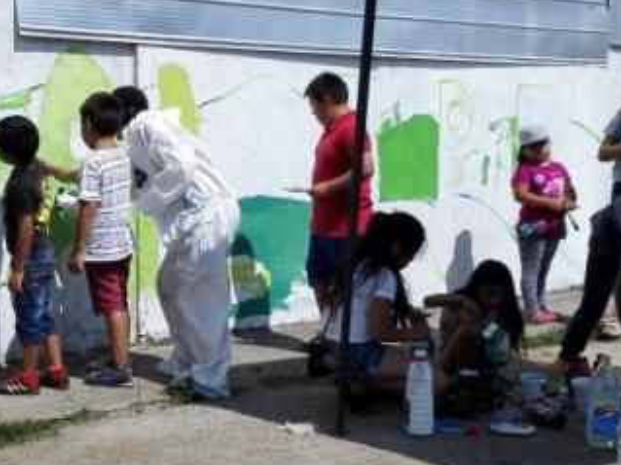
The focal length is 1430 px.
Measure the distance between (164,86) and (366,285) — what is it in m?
2.46

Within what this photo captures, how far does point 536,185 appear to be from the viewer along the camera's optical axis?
10.3 m

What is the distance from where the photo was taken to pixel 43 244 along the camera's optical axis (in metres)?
7.58

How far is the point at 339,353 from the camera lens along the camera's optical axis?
7.14 metres

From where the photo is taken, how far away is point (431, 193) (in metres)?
11.0

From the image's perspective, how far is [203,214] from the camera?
7.49 m

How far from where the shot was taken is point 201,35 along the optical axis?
30.4 ft

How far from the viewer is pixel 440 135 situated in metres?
11.1

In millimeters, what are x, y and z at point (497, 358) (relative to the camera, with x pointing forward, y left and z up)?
(7326, -942, -641)

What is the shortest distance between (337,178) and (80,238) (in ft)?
4.99

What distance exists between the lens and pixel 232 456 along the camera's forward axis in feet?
21.4

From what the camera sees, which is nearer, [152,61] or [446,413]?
[446,413]

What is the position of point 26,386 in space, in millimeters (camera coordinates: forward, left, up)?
(7467, 1496, -810)

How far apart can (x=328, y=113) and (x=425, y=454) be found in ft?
7.52

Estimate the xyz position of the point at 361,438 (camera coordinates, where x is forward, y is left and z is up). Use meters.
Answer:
(6.89, -0.24, -0.99)

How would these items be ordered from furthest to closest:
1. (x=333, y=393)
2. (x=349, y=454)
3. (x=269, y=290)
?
(x=269, y=290), (x=333, y=393), (x=349, y=454)

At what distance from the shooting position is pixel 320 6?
10.1 metres

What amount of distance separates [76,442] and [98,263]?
1.33 metres

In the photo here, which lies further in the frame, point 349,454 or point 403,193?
point 403,193

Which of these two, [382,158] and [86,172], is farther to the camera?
[382,158]

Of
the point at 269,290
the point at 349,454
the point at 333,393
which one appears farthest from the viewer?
the point at 269,290

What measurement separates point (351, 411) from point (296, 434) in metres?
0.56

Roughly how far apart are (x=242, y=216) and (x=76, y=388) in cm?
229
